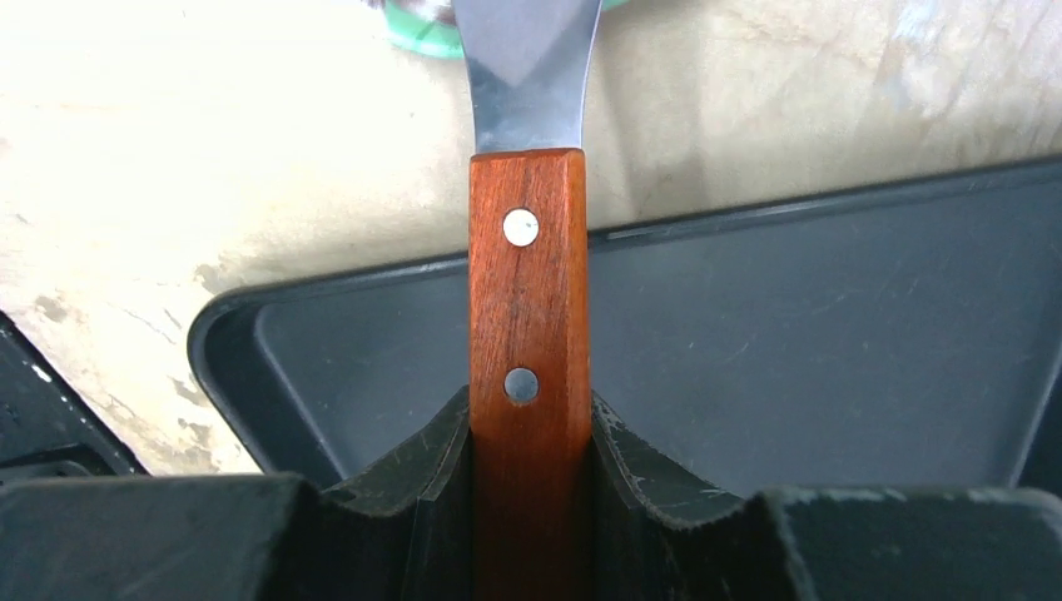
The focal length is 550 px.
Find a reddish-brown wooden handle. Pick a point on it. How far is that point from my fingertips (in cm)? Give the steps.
Where the fingertips would meet: at (534, 404), depth ≈ 14.8 cm
Reddish-brown wooden handle: at (532, 562), depth ≈ 10.1 cm
Ahead = object depth - fingertip depth = 10.1 - 14.8 = -4.7 cm
Right of the fingertips ≈ 0.0 cm
Down from the fingertips ≈ 2.1 cm
Straight-line distance = √(ahead² + right² + down²) = √((-4.7)² + 0.0² + 2.1²) = 5.1 cm
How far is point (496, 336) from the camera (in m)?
0.102
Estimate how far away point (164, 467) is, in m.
0.285
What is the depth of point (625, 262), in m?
0.196
